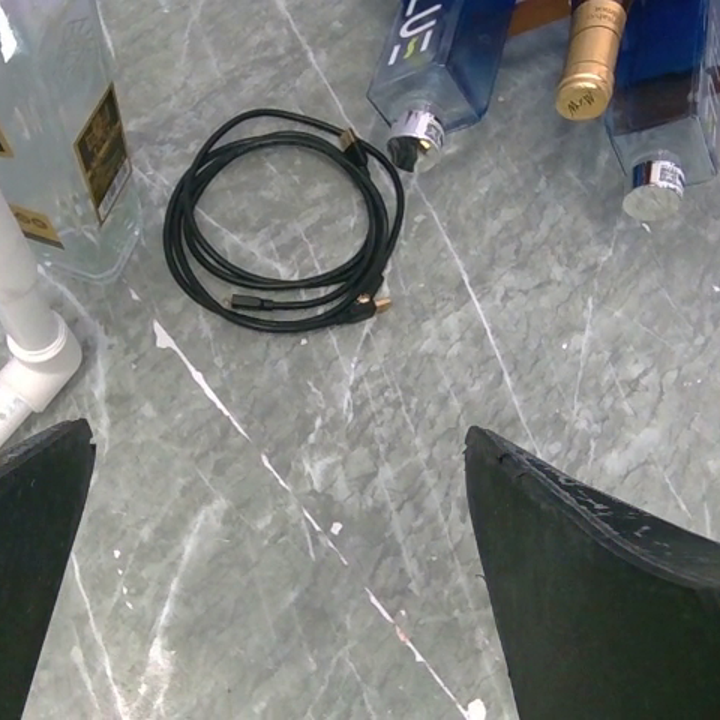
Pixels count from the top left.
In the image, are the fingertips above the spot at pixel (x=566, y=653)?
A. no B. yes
B
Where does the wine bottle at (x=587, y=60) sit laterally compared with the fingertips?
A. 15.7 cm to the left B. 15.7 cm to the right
B
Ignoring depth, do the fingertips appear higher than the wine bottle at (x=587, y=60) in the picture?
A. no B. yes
A
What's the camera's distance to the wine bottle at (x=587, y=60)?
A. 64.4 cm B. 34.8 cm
B
